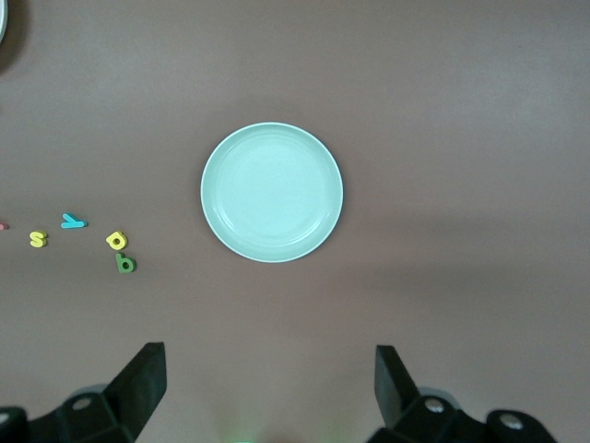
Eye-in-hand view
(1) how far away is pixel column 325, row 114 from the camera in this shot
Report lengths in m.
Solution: From where the picture was taken, pixel column 325, row 114 is about 0.495 m away.
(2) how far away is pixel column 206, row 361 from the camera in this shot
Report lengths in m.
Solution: From where the picture was taken, pixel column 206, row 361 is about 0.595 m away.
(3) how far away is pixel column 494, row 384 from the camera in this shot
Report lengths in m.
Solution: From where the picture was taken, pixel column 494, row 384 is about 0.602 m away.
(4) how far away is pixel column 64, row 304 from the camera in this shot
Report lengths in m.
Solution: From where the picture was taken, pixel column 64, row 304 is about 0.571 m away.
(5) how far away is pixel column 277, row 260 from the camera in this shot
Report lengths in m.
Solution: From where the picture was taken, pixel column 277, row 260 is about 0.527 m away.
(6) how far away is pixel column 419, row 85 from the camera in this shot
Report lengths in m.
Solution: From where the picture was taken, pixel column 419, row 85 is about 0.484 m away.
